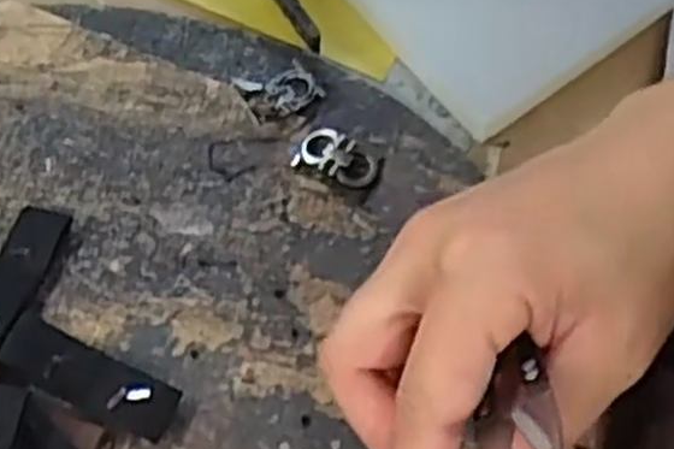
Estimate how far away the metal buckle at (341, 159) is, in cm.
37.1
